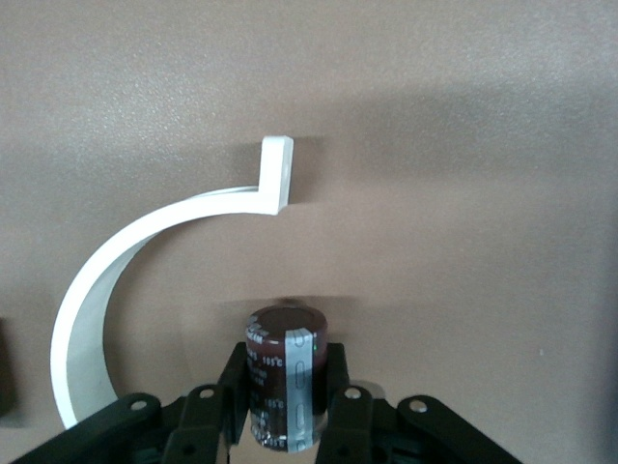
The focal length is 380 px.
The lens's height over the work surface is 14.5 centimeters.
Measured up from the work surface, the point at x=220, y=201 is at 2.5 centimeters.
